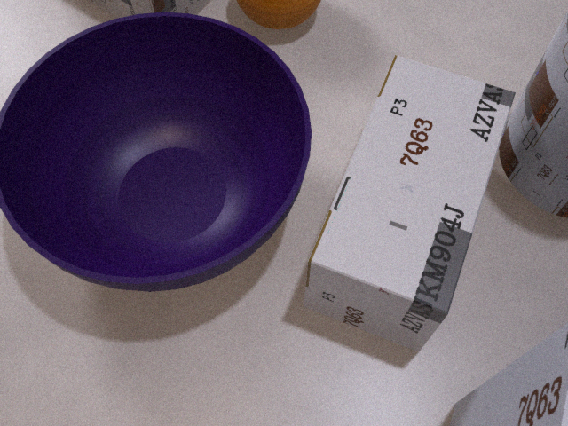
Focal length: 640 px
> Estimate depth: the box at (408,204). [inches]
Around 12.0 in.
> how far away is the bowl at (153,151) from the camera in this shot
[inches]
Around 15.6 in.
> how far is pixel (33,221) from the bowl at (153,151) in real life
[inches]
Around 3.6 in.
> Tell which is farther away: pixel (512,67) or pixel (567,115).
Pixel (512,67).
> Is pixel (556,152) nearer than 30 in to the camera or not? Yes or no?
Yes.
